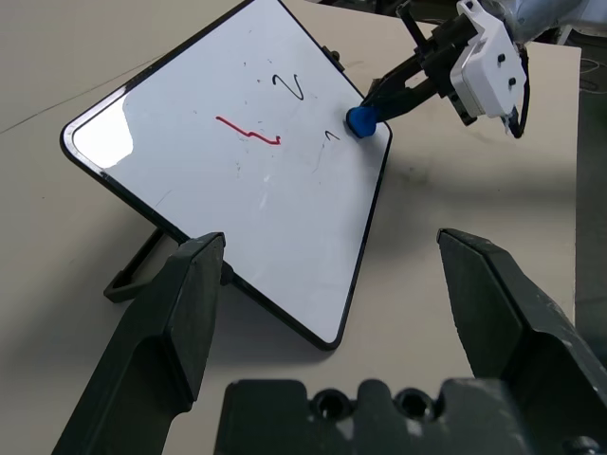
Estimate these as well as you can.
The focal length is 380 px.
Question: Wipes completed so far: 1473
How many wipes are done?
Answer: 1473 wipes

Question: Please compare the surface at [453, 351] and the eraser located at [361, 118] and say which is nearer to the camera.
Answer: The surface at [453, 351]

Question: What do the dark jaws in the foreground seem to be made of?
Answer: Plastic

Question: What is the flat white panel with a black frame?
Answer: Whiteboard

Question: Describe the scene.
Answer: A black-framed whiteboard with a few red and black marks is propped up on a pale tabletop. At the upper right, a robotic gripper presses a small blue object against the board. Dark gripper jaws are visible in the foreground.

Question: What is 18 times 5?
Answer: It's 90

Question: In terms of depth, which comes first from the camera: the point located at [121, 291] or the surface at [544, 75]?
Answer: The point located at [121, 291]

